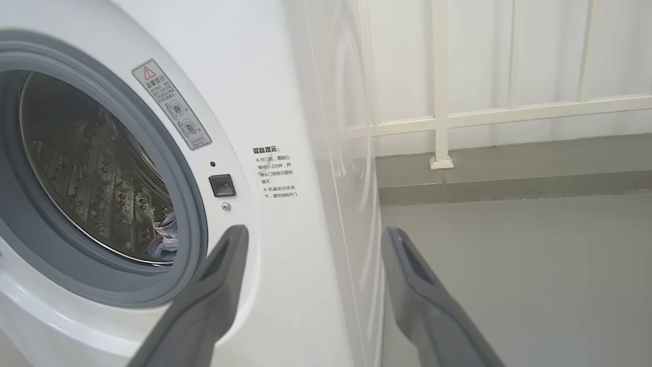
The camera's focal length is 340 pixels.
<question>Taking the point at column 318, row 90 as the closer one, how much farther is the white railing located at column 443, row 57? Reply in plain English.</question>
<answer>Something like 78.9 cm.</answer>
<question>How far is the point at column 424, row 23 from where the picture was taken? Reply in plain English.</question>
<answer>Depth: 106.9 cm.</answer>
<question>Give me the direct distance from the point at column 520, row 177 to the point at column 163, row 118. Reply in plain English.</question>
<answer>104.8 cm</answer>
